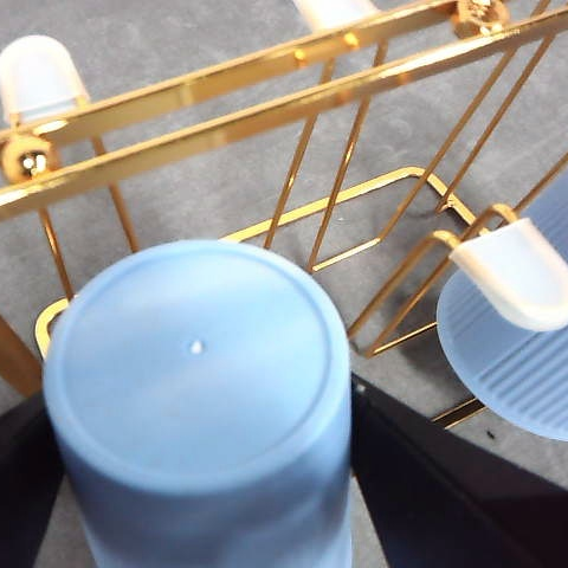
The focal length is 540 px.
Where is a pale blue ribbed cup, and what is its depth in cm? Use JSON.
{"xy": [197, 393], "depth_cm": 9.0}
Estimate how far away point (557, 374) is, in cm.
17.8
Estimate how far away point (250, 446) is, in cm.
8.4
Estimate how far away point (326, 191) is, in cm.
30.7
